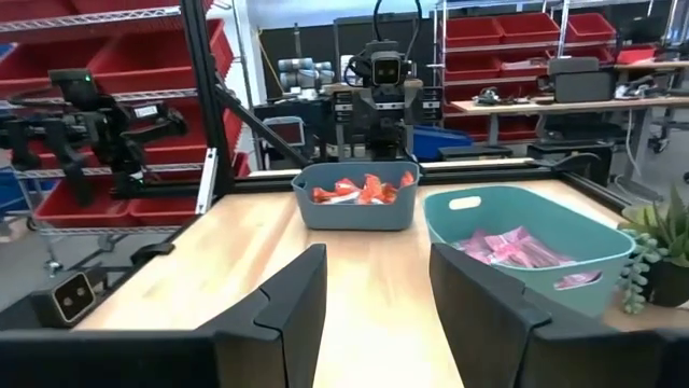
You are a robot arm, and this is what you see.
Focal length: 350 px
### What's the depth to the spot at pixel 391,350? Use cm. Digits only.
32.3

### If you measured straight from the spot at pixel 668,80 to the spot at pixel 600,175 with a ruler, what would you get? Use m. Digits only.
1.328

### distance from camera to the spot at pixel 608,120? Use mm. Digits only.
3292

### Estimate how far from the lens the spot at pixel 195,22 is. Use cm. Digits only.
69.2

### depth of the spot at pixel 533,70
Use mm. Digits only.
3485

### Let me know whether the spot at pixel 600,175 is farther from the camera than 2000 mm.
yes

